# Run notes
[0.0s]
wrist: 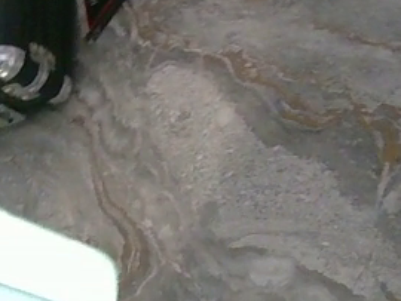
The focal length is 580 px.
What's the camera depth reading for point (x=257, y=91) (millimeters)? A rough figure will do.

Around 324mm

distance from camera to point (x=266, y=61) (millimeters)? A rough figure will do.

Around 326mm

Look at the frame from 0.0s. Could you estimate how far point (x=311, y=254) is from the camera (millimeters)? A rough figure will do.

Around 279mm

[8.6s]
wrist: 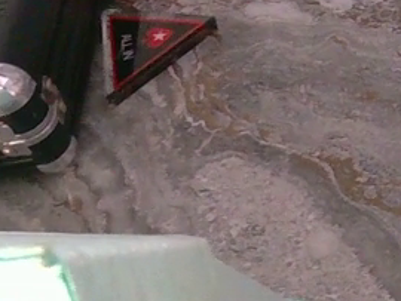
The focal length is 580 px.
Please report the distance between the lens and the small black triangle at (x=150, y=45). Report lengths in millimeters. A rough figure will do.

Around 302mm

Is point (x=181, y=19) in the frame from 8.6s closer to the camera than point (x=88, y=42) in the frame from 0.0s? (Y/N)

Y

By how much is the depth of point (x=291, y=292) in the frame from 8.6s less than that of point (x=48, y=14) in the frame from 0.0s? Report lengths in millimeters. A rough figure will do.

177mm

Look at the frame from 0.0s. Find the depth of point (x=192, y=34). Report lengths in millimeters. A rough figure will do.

Around 362mm

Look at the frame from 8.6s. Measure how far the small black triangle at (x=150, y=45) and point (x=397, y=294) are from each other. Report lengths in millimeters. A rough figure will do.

Around 174mm

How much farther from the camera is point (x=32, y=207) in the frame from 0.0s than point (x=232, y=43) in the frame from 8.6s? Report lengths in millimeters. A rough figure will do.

92mm

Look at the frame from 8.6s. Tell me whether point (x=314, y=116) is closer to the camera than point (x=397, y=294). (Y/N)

N

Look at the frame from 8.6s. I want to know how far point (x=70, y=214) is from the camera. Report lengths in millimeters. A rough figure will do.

Around 261mm

